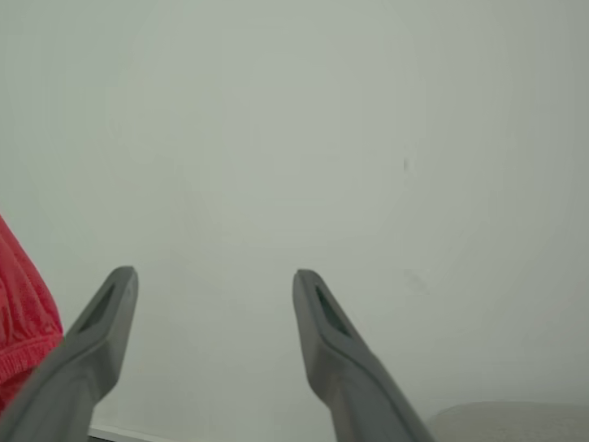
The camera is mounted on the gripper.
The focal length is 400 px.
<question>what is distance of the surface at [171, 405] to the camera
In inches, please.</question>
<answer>Maybe 28.1 inches.</answer>
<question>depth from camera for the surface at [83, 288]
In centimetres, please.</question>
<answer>The camera is 69.5 centimetres from the surface at [83, 288].</answer>
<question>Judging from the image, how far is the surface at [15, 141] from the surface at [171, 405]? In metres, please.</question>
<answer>They're about 0.588 metres apart.</answer>
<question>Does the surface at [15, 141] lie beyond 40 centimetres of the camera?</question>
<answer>Yes.</answer>
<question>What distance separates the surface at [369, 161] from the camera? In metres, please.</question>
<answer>Around 0.584 metres.</answer>
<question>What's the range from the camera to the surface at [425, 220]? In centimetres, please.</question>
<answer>I'd say 58.5 centimetres.</answer>
